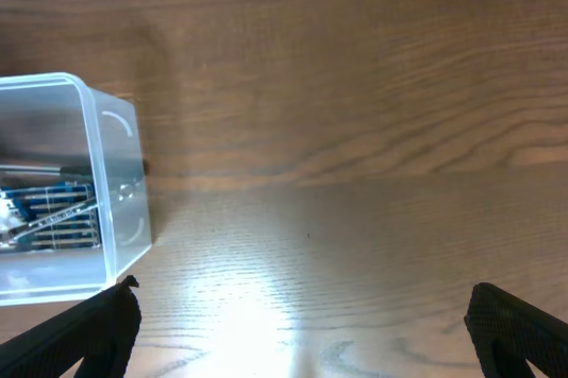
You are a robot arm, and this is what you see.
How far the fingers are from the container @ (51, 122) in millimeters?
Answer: 398 millimeters
